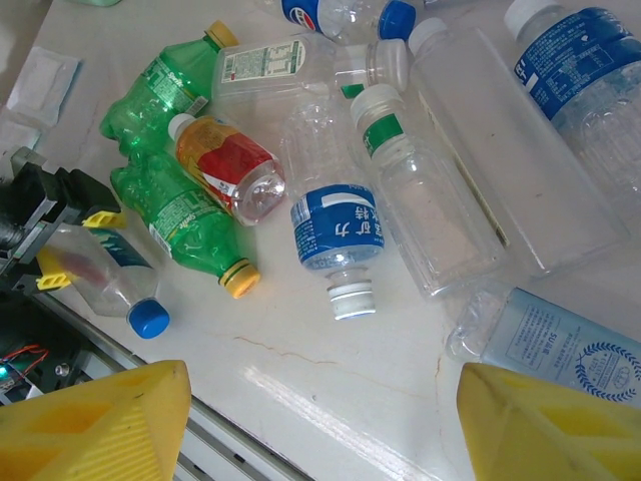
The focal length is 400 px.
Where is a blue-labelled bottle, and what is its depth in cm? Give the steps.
Position in the image: (335, 217)
Edges: (291, 216), (374, 200)
Size in the image = √((374 - 291)² + (216 - 200)²) = 85 px
True size ≈ 6.0 cm
Distance from the camera = focal length × true size / size in the image = 400 × 6.0 / 85 = 28.2 cm
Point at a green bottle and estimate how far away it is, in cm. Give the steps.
Position in the image: (172, 87)
Edges: (119, 144), (230, 31)
Size in the image = √((230 - 119)² + (144 - 31)²) = 158 px
True size ≈ 15.4 cm
Distance from the camera = focal length × true size / size in the image = 400 × 15.4 / 158 = 39.0 cm
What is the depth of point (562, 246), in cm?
22.0
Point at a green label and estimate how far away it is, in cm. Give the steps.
Position in the image: (384, 129)
Edges: (364, 144), (397, 121)
Size in the image = √((397 - 364)² + (144 - 121)²) = 40 px
True size ≈ 2.8 cm
Distance from the camera = focal length × true size / size in the image = 400 × 2.8 / 40 = 28.0 cm
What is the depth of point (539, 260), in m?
0.223
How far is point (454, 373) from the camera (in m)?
0.275
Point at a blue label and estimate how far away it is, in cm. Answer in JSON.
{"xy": [588, 45], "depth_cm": 22.8}
